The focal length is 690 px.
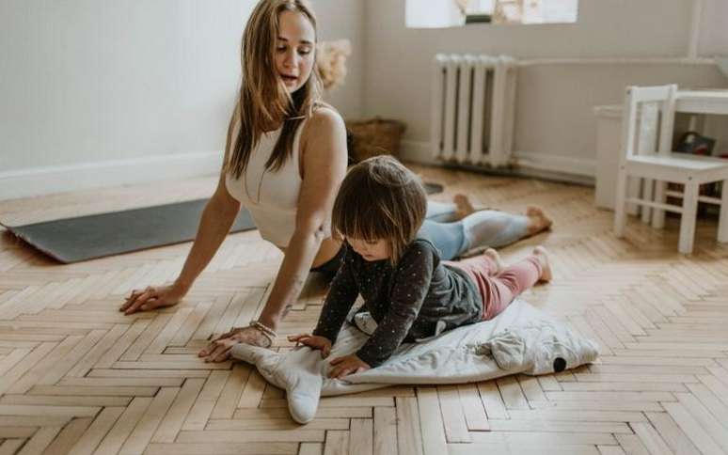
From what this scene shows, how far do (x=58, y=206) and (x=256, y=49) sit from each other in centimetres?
206

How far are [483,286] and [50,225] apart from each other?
1.99 m

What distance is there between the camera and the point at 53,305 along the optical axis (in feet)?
6.92

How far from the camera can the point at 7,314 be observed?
204 cm

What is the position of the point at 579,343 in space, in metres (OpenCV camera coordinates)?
(0.53, 0.29, 1.71)

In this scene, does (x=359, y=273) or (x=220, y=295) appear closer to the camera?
(x=359, y=273)

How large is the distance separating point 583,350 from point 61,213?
8.17ft

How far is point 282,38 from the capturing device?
1741 mm

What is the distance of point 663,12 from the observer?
3484 millimetres

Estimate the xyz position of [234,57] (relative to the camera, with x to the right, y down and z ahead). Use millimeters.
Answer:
(-809, -1062, 4324)

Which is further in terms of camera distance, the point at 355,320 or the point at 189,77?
the point at 189,77

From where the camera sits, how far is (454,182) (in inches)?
164

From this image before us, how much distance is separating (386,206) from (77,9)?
2.85 meters

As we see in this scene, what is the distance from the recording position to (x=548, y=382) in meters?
1.63

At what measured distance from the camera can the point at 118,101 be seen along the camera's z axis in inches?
153

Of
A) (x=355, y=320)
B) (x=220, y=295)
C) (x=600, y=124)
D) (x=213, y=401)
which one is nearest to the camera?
(x=213, y=401)

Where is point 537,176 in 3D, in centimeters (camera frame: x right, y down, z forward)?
(108, -32, 432)

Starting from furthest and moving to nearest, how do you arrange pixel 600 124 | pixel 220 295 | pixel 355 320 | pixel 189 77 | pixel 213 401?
pixel 189 77 → pixel 600 124 → pixel 220 295 → pixel 355 320 → pixel 213 401

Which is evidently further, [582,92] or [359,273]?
[582,92]

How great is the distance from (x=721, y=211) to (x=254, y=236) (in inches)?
76.7

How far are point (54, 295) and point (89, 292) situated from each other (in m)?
0.11

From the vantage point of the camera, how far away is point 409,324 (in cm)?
158

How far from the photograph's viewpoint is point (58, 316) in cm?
203
